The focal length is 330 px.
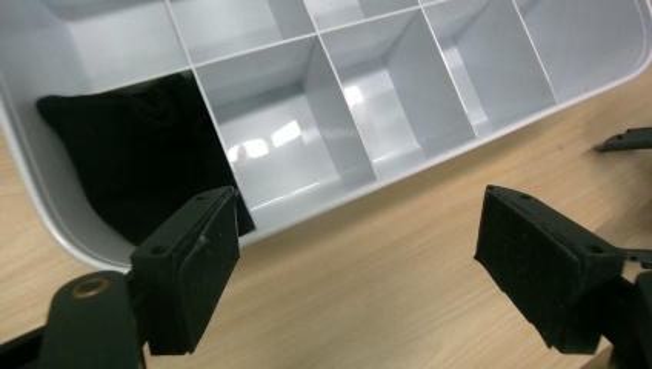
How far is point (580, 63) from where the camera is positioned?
22.4cm

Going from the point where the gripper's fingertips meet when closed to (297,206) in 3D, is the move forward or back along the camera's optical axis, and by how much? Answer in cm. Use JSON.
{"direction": "forward", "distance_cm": 8.5}

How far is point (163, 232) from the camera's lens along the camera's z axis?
0.070m

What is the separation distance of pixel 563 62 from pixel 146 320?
0.289 m

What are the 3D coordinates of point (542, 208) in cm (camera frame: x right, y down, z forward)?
(5.3, 0.6, 8.1)

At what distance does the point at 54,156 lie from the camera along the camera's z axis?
121mm

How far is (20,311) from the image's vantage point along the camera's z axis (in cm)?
16.6

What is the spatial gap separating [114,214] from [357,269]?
13.7cm

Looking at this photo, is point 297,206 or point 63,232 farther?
point 297,206

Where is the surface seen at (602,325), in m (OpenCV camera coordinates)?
(0.055, 0.028, 0.066)

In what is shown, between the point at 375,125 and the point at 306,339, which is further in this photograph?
the point at 375,125

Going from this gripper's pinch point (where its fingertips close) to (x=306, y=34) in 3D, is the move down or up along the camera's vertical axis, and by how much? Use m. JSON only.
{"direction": "up", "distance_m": 0.079}

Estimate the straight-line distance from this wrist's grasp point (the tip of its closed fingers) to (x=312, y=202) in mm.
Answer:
88

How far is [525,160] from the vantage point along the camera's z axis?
253 mm

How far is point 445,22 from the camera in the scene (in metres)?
0.216

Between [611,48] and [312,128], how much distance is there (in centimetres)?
19.3

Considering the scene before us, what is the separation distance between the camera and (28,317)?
16.7 centimetres

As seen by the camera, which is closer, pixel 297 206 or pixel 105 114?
pixel 105 114

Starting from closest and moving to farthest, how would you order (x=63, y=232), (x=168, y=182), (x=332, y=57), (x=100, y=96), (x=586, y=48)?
(x=63, y=232)
(x=100, y=96)
(x=168, y=182)
(x=332, y=57)
(x=586, y=48)

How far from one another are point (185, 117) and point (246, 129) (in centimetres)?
5.9

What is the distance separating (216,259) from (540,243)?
0.243 ft

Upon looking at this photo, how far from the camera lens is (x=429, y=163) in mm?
142

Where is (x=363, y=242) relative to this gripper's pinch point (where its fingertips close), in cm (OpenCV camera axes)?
(1.4, 2.9, 10.1)

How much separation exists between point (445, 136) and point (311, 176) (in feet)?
0.275

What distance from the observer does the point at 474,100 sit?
0.802ft

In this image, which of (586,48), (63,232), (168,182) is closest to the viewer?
(63,232)

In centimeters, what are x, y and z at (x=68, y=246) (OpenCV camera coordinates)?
(-8.2, 2.0, 10.5)
